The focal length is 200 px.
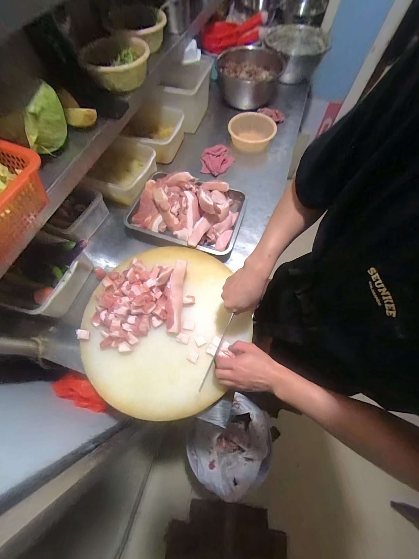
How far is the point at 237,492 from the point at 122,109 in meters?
1.321

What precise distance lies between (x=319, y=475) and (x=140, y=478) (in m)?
0.958

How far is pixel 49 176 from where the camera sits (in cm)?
44.7

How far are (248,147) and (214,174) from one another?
8.21 inches

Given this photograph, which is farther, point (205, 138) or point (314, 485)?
point (314, 485)

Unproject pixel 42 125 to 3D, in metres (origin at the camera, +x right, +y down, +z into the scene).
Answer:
(-0.322, -0.296, 0.395)

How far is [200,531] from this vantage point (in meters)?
0.962

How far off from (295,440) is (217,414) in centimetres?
109.9

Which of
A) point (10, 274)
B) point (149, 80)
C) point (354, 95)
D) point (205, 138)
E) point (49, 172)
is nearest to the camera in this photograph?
point (49, 172)

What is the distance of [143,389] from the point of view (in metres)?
0.457

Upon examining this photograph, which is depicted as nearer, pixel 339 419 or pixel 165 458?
pixel 339 419

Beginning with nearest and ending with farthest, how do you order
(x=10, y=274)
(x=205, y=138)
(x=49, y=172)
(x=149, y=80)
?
(x=49, y=172) < (x=10, y=274) < (x=149, y=80) < (x=205, y=138)

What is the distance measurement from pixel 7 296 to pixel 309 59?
1.685 m

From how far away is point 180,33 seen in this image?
0.700m

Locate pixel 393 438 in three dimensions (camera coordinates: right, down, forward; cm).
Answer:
(25.8, 22.3, 28.7)

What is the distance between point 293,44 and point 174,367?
1.639 m

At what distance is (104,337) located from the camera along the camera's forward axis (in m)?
0.492

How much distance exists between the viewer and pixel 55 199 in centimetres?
47.5

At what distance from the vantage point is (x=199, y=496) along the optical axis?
101.8cm

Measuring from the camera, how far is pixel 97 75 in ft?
1.659

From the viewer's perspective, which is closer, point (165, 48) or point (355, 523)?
point (165, 48)

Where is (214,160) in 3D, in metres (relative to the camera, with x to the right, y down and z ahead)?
(0.020, -0.469, 0.807)

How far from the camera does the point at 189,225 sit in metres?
0.614
